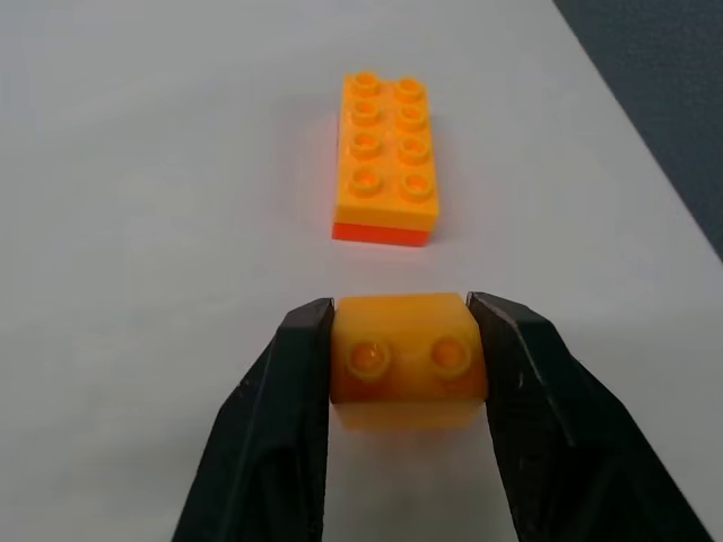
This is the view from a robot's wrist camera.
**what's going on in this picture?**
a black gripper is holding an orange toy brick above a pale surface, with another orange studded brick sitting further away.

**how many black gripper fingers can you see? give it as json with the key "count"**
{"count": 2}

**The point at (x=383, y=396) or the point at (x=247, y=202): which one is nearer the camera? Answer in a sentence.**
The point at (x=383, y=396) and the point at (x=247, y=202) differ in depth, and the closer of them is the point at (x=383, y=396).

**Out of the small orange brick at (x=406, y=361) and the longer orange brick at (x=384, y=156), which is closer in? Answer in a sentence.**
Of the longer orange brick at (x=384, y=156) and the small orange brick at (x=406, y=361), the one nearer the lens is the small orange brick.

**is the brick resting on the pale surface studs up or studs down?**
it's studs up.

